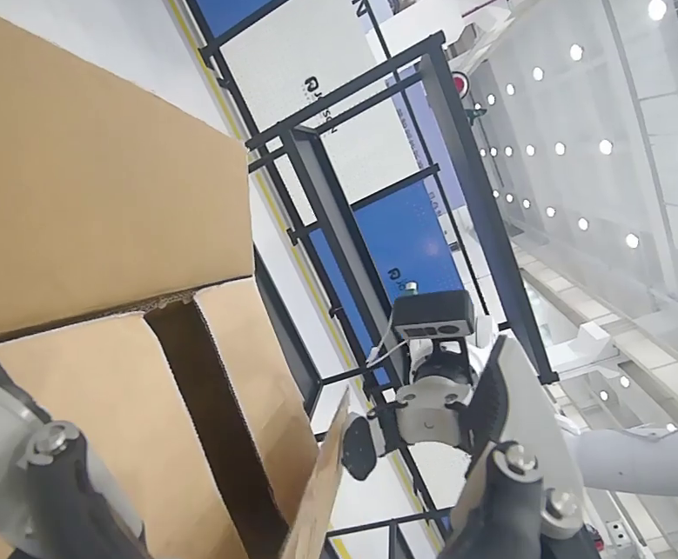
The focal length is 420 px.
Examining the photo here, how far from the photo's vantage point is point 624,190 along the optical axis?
16.926 ft

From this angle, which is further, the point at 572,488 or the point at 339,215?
the point at 339,215

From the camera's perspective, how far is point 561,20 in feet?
16.39

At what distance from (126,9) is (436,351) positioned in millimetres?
2557

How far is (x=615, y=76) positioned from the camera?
183.61 inches

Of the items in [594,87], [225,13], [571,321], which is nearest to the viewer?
[225,13]

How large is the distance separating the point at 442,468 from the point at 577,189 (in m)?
4.27

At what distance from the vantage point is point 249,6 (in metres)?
2.94

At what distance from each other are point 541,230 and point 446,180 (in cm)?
407.4

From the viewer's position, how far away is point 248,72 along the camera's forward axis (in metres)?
3.08

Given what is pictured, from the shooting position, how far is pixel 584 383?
5594 millimetres

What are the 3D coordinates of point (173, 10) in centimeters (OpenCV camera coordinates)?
(-108.3, -177.1, 276.2)

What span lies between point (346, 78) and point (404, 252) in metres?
1.27

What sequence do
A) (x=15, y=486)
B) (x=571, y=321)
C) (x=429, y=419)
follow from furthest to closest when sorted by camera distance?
(x=571, y=321), (x=429, y=419), (x=15, y=486)

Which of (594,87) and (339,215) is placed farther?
(594,87)

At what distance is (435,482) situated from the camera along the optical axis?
3.57m

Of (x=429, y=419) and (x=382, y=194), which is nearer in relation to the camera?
(x=429, y=419)

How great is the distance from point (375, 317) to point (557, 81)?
5593 millimetres

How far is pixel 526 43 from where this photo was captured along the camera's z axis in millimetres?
5615

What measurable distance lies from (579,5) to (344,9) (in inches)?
127.99

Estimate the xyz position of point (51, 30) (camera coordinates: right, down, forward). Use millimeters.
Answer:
(-1063, -936, 1490)

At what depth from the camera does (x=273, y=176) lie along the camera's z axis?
10.735 ft

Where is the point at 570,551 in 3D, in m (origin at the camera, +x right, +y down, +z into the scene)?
(0.044, 0.051, 0.076)
